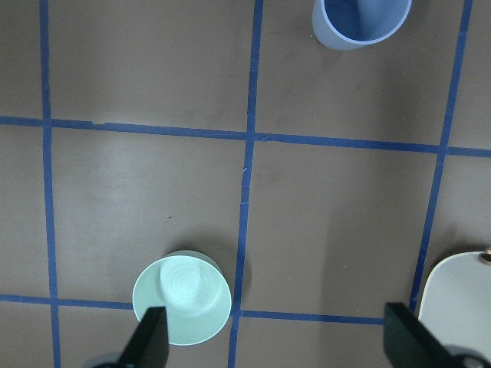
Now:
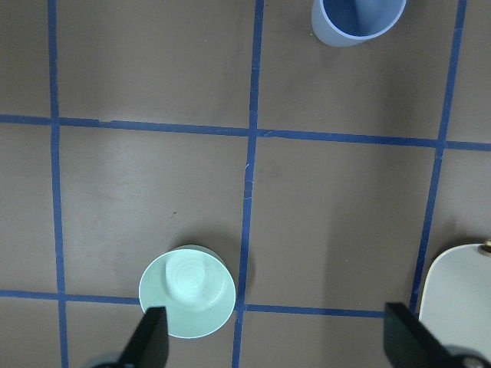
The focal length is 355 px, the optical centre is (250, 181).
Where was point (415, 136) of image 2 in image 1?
[416, 141]
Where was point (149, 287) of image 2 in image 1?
[143, 292]
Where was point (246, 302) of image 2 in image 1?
[242, 308]
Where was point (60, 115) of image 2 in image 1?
[52, 116]
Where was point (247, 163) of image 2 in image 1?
[244, 168]
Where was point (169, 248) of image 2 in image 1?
[163, 253]
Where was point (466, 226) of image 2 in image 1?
[467, 233]
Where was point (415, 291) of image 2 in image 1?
[413, 298]
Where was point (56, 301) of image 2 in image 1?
[48, 306]
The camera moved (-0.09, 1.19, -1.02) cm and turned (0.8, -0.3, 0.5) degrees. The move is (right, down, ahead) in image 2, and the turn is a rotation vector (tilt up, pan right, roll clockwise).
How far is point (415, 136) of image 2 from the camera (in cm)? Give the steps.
Same point in image 1: (416, 141)
Lens distortion: small
With the camera's turn undone = (416, 141) rotated by (-0.8, 0.3, -0.5) degrees = (418, 144)
Shift in y = 144 - 136 = 8 px, too small to triangulate
Depth ~ 44.1 cm
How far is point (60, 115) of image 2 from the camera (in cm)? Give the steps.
Same point in image 1: (52, 116)
Lens distortion: small
With the camera's turn undone = (52, 116) rotated by (-0.8, 0.3, -0.5) degrees = (54, 123)
Shift in y = 123 - 115 = 8 px, too small to triangulate
Depth ~ 43.5 cm
